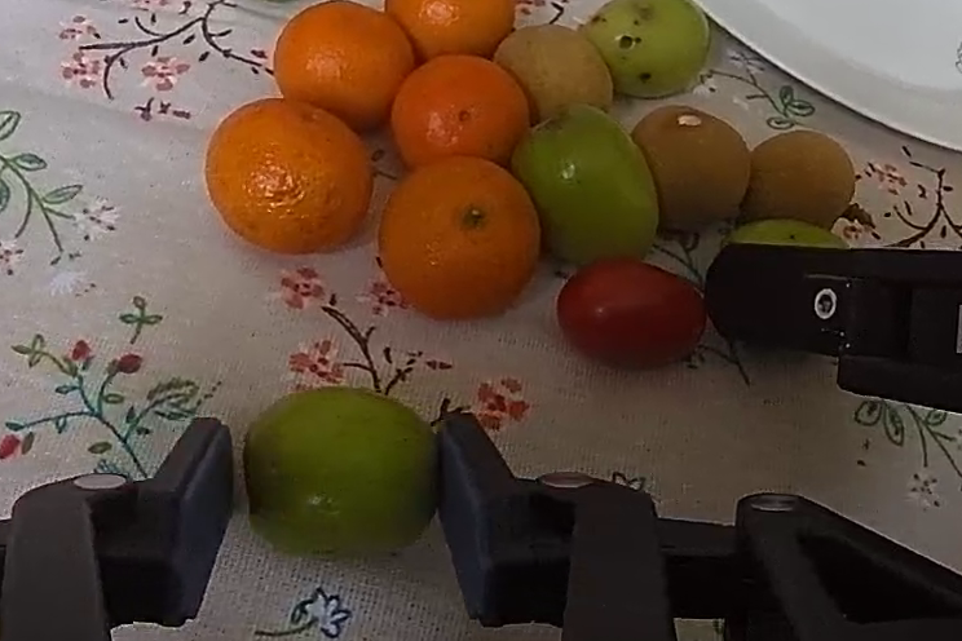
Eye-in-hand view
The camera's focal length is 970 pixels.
1. Which way should the wrist shift in the image, right or left, to go from hovering above the red tomato at (631, 315) to hovering above the round green fruit at (336, 467)?
Left.
2. From the camera's view, which way should the round green fruit at (336, 467) not be slid if it is meant to get closer to the red tomato at (631, 315) sideways: left or right?
Left.
